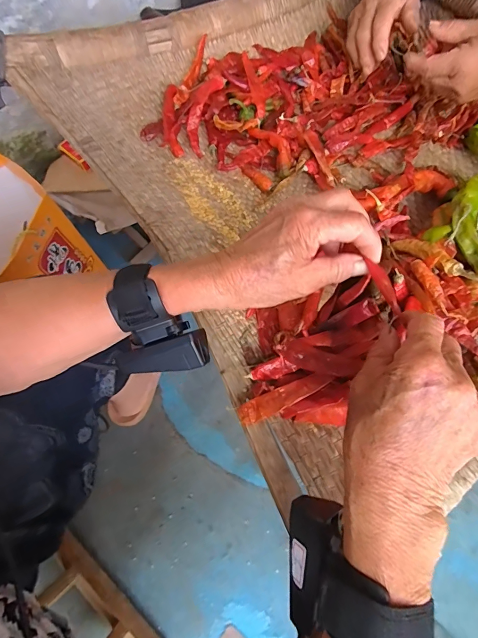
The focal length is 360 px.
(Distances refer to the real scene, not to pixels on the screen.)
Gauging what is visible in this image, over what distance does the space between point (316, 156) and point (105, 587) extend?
0.732 metres

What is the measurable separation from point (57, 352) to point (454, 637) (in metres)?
0.753

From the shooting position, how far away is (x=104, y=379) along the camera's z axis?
404 millimetres

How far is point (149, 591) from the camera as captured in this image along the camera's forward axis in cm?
63.0

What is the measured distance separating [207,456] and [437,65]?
68.4cm

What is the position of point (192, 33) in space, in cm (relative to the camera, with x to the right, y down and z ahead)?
(-6.1, -38.5, 47.2)

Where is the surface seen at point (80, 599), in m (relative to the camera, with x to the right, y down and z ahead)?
(-0.256, 0.457, 0.638)

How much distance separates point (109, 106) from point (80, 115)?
4.1cm

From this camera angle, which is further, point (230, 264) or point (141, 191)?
point (141, 191)

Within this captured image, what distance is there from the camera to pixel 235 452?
702mm

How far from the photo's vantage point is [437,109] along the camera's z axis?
49.0 cm

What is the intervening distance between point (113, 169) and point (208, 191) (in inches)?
4.54

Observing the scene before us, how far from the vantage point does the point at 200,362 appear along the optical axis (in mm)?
293

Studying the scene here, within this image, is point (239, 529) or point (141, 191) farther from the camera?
point (239, 529)

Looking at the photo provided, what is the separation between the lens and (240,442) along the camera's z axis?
70.6 cm

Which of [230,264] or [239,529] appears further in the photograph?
[239,529]

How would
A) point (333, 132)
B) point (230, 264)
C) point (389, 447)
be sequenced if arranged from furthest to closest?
point (333, 132), point (230, 264), point (389, 447)

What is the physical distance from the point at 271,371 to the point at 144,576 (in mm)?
520

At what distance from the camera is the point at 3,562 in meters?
0.347

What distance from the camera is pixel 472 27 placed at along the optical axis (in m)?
0.347

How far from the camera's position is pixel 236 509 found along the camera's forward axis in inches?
26.41

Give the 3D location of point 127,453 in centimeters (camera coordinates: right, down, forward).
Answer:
(-20.9, 25.3, 72.1)

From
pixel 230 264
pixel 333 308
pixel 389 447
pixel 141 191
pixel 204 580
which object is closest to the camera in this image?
pixel 389 447
